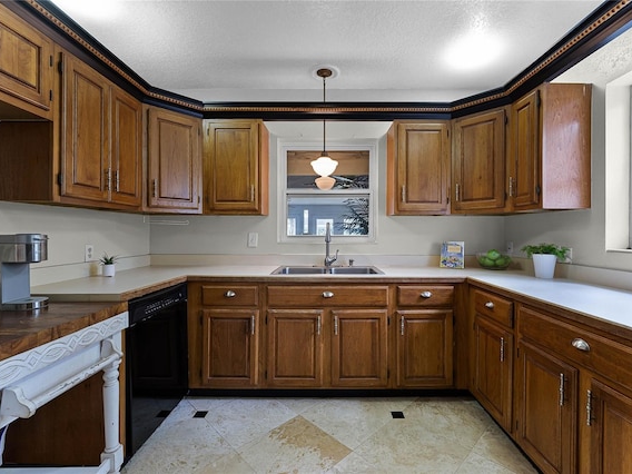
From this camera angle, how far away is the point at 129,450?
1756mm

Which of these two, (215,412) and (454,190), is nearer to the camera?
(215,412)

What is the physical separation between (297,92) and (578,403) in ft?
8.33

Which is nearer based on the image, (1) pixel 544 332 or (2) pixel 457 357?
(1) pixel 544 332

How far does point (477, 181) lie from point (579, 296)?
1188 millimetres

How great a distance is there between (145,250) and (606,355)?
3171 mm

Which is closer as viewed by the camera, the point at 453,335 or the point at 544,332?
the point at 544,332

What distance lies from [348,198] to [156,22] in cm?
194

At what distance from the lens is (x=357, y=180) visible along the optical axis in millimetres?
3110

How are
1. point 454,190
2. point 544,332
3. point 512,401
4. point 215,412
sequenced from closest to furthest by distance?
point 544,332
point 512,401
point 215,412
point 454,190

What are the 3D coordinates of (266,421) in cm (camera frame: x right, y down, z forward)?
(-31, 117, 211)

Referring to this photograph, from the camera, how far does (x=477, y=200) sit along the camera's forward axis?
8.17ft

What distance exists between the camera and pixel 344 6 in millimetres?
1607

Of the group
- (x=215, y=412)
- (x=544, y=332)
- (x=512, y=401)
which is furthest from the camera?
(x=215, y=412)

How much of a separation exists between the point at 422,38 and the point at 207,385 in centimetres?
264

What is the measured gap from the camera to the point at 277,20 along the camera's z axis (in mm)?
1726

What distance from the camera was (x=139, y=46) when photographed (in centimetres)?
198

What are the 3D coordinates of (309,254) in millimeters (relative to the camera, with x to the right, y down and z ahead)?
(-50, 157, 3017)

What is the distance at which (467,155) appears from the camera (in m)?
2.55

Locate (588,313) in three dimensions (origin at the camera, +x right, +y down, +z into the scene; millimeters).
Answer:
(1055, 295, 1223)

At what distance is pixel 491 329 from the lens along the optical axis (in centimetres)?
197

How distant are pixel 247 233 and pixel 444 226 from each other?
181 centimetres

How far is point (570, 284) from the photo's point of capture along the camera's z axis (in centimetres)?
191
